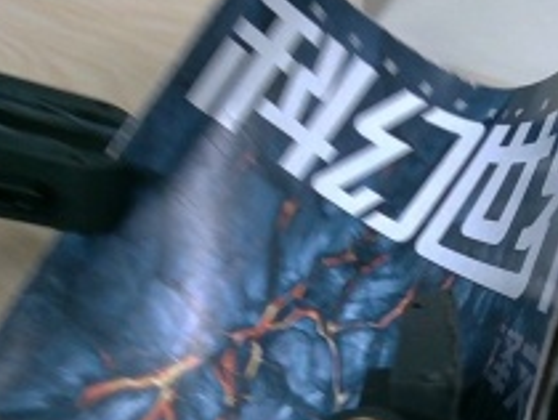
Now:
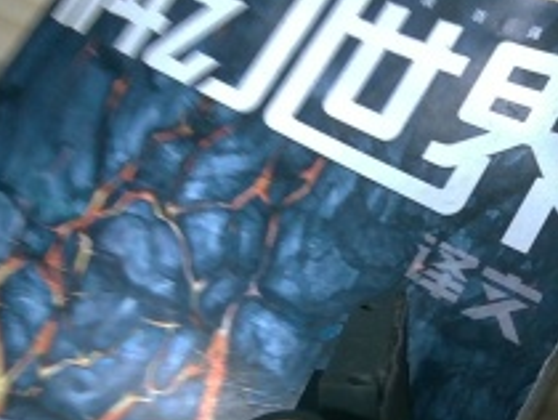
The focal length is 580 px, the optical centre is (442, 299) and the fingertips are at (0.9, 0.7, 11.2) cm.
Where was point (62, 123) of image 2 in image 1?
[231, 233]
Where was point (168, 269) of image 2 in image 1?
[321, 382]
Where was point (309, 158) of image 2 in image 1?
[443, 276]
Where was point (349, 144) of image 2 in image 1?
[473, 257]
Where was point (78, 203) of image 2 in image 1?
[252, 313]
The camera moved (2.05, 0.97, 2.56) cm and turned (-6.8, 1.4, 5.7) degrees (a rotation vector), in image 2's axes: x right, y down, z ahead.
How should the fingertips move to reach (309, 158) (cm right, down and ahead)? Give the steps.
In image 1: (443, 276)
Lens distortion: small
Without the rotation = (443, 276) rotated by (6.8, -1.4, -5.7) degrees = (423, 207)
Parallax in x = 423 - 309 = 114 px
Pixels from centre = 423 - 442 = -19 px
Depth = (focal length * move right - pixels from centre * move ahead) / parallax = (580 * 2.05 - (-19) * 2.56) / 114 = (1189 - (-48.64)) / 114 = 1237.64 / 114 = 10.9 cm
Right of the camera = (x - centre x) * depth / focal length = (309 - 442) * 10.9 / 580 = -2.5 cm
Down from the camera = (y - centre y) * depth / focal length = (158 - 299) * 10.9 / 580 = -2.6 cm
From the fingertips = (right, down, depth) - fingertips = (-2.5, -2.6, 10.9) - (0.9, 0.7, 11.2) = (-3.4, -3.3, -0.3) cm
Between the fingers? no
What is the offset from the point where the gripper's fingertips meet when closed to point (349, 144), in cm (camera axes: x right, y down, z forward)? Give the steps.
In image 1: (473, 257)
Lens distortion: small
Without the rotation = (473, 257) rotated by (6.8, -1.4, -5.7) degrees = (451, 185)
Parallax in x = 451 - 349 = 102 px
Pixels from centre = 451 - 442 = 9 px
Depth = (focal length * move right - pixels from centre * move ahead) / parallax = (580 * 2.05 - 9 * 2.56) / 102 = (1189 - 23.04) / 102 = 1165.96 / 102 = 11.4 cm
Right of the camera = (x - centre x) * depth / focal length = (349 - 442) * 11.4 / 580 = -1.8 cm
Down from the camera = (y - centre y) * depth / focal length = (144 - 299) * 11.4 / 580 = -3.0 cm
From the fingertips = (right, down, depth) - fingertips = (-1.8, -3.0, 11.4) - (0.9, 0.7, 11.2) = (-2.7, -3.7, 0.2) cm
Between the fingers? no
